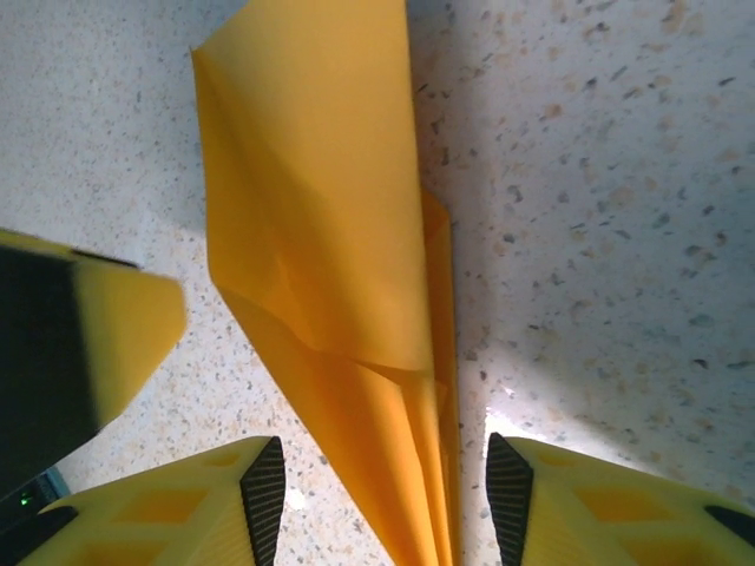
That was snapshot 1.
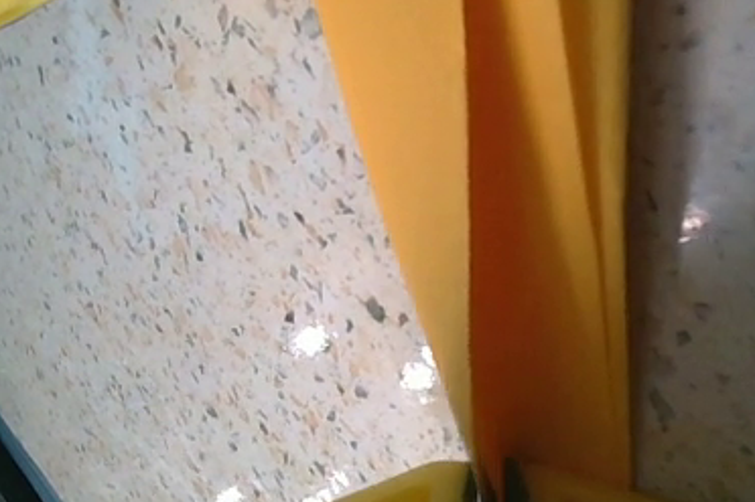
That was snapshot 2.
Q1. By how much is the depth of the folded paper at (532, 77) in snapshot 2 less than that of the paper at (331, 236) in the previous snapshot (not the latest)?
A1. 3.1 inches

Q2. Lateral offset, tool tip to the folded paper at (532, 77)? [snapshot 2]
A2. 0.1 inches right

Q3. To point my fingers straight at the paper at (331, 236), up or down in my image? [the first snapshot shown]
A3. up

